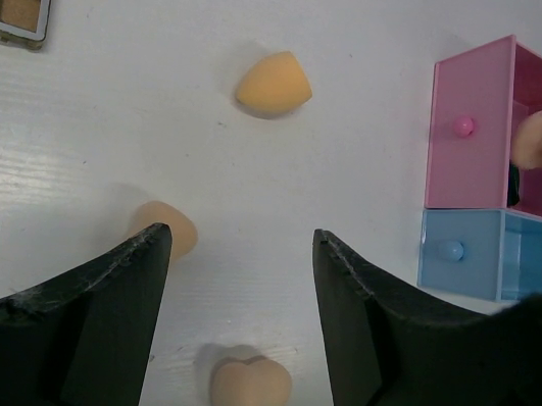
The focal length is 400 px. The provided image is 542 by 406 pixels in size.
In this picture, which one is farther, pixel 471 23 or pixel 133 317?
pixel 471 23

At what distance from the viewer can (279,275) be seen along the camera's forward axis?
0.302 m

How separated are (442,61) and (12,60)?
36.9cm

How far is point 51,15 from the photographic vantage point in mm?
223

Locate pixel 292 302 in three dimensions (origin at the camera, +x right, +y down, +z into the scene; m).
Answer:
(0.016, 0.075, 0.308)

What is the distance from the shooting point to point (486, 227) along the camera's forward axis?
335mm

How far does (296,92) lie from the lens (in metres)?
0.270

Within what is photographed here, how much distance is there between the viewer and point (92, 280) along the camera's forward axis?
9.1 centimetres

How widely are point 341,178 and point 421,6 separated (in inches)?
8.07

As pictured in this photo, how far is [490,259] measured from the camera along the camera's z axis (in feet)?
1.075

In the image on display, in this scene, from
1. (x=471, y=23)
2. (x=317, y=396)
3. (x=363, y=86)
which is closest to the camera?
(x=317, y=396)

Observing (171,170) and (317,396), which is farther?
(317,396)

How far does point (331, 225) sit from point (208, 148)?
4.76 inches

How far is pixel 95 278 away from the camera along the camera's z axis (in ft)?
0.300

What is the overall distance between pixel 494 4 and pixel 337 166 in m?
0.314

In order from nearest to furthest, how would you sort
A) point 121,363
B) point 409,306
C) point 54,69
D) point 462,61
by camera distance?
point 409,306 < point 121,363 < point 54,69 < point 462,61

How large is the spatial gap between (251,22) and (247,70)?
3.8 cm

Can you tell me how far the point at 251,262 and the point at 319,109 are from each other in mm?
135

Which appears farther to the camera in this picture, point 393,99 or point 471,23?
point 471,23

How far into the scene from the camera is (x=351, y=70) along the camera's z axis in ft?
1.132

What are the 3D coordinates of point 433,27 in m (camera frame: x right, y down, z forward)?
(0.164, -0.178, 0.404)

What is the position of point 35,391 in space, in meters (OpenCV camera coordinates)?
(-0.038, 0.030, 0.063)

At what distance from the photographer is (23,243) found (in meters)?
0.215
